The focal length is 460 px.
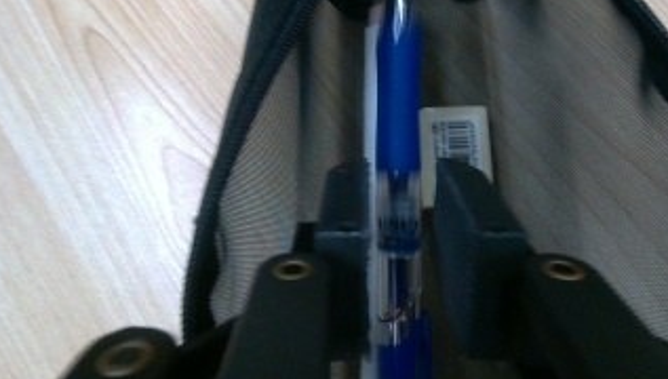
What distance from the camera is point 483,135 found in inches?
5.76

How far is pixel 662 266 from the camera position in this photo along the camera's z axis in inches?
5.56

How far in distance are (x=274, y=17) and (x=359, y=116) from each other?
88mm

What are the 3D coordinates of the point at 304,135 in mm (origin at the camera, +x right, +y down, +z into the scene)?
(-10, -19, 161)

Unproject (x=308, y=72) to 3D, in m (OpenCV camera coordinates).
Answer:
(-0.009, -0.042, 0.165)

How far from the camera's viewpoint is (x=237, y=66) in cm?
17.0

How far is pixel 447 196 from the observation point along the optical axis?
9.2cm

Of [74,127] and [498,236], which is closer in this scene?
[498,236]

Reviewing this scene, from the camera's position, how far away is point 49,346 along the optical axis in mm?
161

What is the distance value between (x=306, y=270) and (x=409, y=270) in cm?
3.7

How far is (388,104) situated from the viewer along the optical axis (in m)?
0.117

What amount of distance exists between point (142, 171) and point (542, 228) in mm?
140

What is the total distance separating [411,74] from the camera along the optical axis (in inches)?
4.72

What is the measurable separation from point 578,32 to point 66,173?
19.1cm

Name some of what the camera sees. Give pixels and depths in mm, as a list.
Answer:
- small white label (456,135): 139 mm

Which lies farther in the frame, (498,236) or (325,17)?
(325,17)

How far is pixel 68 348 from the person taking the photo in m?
0.160

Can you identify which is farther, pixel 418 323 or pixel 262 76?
pixel 418 323
